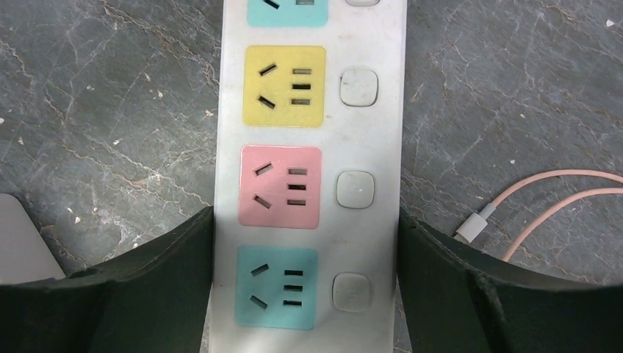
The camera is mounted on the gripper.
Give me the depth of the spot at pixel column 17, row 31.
It's roughly 156 mm from the lens.
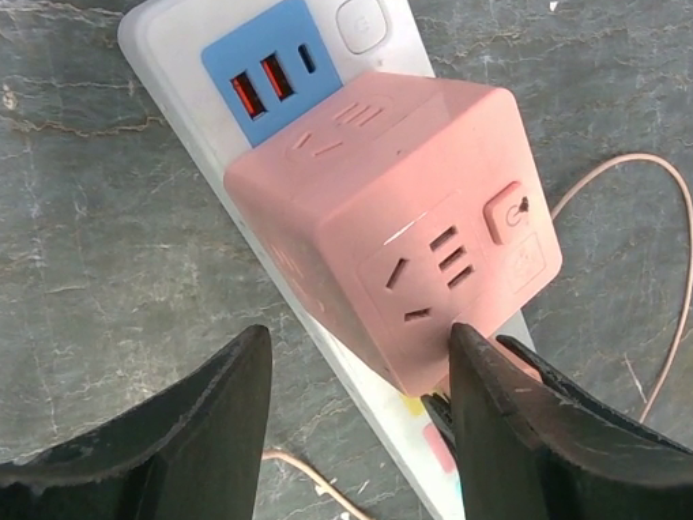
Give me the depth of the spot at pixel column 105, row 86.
It's roughly 173 mm from the lens.
